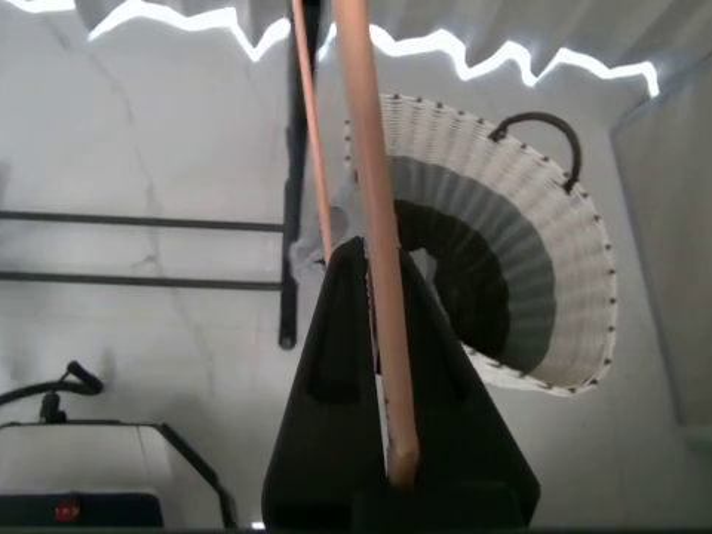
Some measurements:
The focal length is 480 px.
**Looking at this photo, what's the depth of the spot at pixel (229, 441)?**
around 99.2 centimetres

**Looking at this photo, what's the depth of the spot at pixel (671, 380)?**
around 117.5 centimetres

**Looking at this photo, what's the depth of the spot at pixel (0, 27)?**
around 120.4 centimetres

**Looking at this photo, what's the depth of the spot at pixel (511, 307)?**
around 98.2 centimetres

